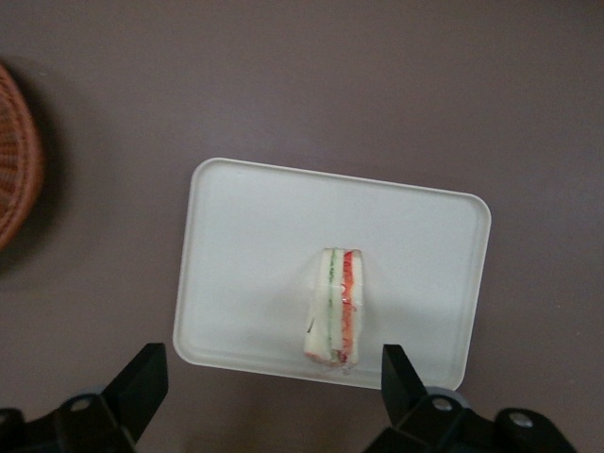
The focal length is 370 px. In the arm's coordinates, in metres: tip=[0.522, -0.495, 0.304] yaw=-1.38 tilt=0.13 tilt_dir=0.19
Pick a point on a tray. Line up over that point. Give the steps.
Tray: pixel (262, 221)
Where the gripper would land: (293, 264)
Offset right in the image ≈ -0.038 m
Offset up in the image ≈ 0.054 m
Image right, in the arm's axes = (cos(yaw), sin(yaw)) = (cos(-1.38), sin(-1.38)) = (0.190, -0.982)
Image up, in the arm's axes = (-sin(yaw), cos(yaw)) = (0.982, 0.190)
Move = offset right × image right + offset up × image up = -0.038 × (0.190, -0.982) + 0.054 × (0.982, 0.190) = (0.046, 0.048) m
Goal = tip + move = (0.522, -0.495) + (0.046, 0.048) = (0.568, -0.447) m
Distance to move = √(0.046² + 0.048²) = 0.066 m
Lined up already (within 0.02 m)? 0.066 ≥ 0.02, so no
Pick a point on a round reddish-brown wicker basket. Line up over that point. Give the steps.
Round reddish-brown wicker basket: pixel (22, 172)
Where the gripper would land: (293, 264)
Offset right in the image ≈ -0.298 m
Offset up in the image ≈ 0.112 m
Image right, in the arm's axes = (cos(yaw), sin(yaw)) = (cos(-1.38), sin(-1.38)) = (0.190, -0.982)
Image up, in the arm's axes = (-sin(yaw), cos(yaw)) = (0.982, 0.190)
Move = offset right × image right + offset up × image up = -0.298 × (0.190, -0.982) + 0.112 × (0.982, 0.190) = (0.053, 0.314) m
Goal = tip + move = (0.522, -0.495) + (0.053, 0.314) = (0.575, -0.181) m
Distance to move = √(0.053² + 0.314²) = 0.318 m
Lined up already (within 0.02 m)? 0.318 ≥ 0.02, so no
